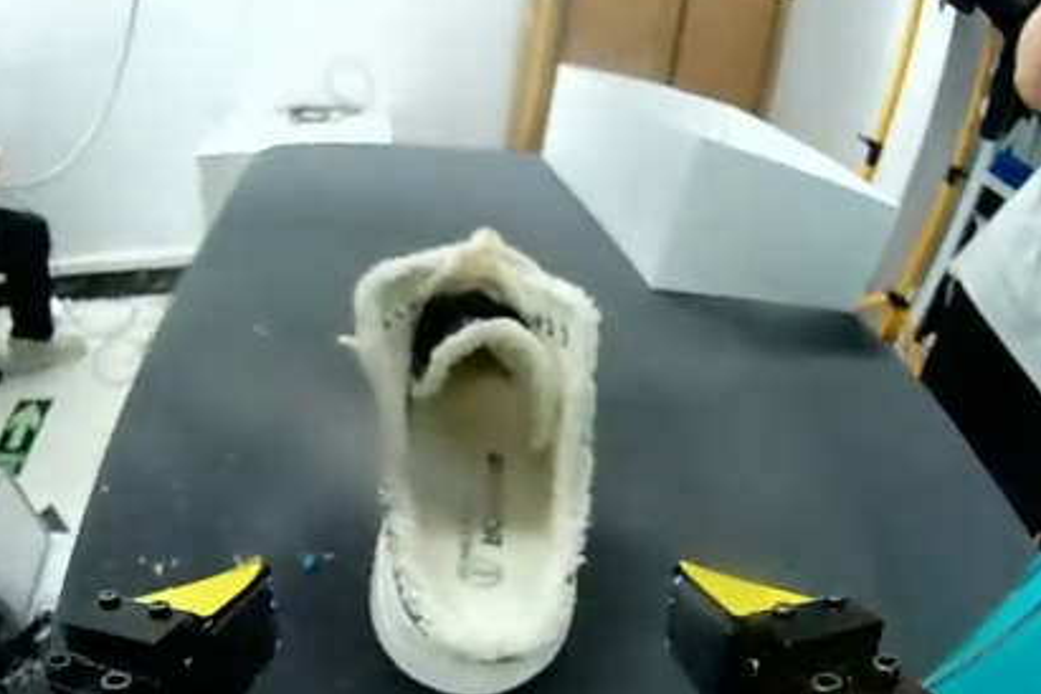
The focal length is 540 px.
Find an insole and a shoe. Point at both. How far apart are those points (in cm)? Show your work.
Insole: pixel (479, 487), depth ≈ 22.7 cm
Shoe: pixel (472, 343), depth ≈ 19.8 cm
Gap across the image ≈ 6.0 cm
Depth gap = 22.7 - 19.8 = 2.9 cm
Distance = √(gap across the image² + depth gap²) = √(6.0² + 2.9²) = 6.7 cm
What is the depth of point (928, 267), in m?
1.526
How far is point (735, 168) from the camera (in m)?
0.372
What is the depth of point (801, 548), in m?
0.246
